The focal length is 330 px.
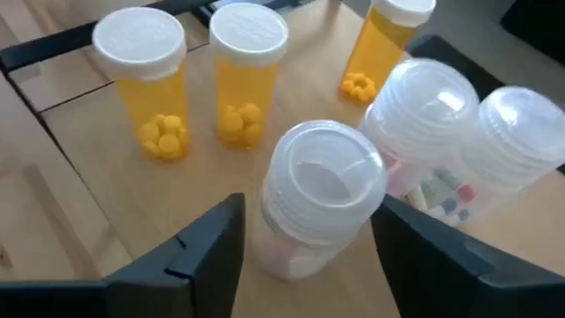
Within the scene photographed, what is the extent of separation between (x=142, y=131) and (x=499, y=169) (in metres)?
0.132

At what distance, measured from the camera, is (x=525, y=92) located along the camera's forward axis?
11.7cm

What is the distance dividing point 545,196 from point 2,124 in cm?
42.4

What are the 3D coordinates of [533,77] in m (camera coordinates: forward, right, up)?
(1.885, 1.437, 0.466)

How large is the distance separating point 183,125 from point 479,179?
11.5 cm

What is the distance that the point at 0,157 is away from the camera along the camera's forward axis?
0.293 meters

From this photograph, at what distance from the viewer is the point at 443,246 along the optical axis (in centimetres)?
7.1

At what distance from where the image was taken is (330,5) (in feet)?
0.761

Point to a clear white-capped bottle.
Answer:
(320, 181)

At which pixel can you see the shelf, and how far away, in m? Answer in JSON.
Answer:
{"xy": [71, 156], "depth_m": 0.145}

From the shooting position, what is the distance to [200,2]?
6.41 inches

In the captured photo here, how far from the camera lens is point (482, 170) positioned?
0.384 ft

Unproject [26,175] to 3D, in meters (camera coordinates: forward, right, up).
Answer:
(0.288, -0.220, -0.014)

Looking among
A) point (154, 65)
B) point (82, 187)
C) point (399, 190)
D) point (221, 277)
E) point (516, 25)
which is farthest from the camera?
point (516, 25)

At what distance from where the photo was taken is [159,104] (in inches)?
4.58

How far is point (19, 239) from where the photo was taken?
0.260 metres

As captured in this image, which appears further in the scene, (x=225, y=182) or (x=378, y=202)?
(x=225, y=182)

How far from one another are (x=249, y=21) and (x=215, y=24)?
0.038 feet

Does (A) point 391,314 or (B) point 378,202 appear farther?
(A) point 391,314
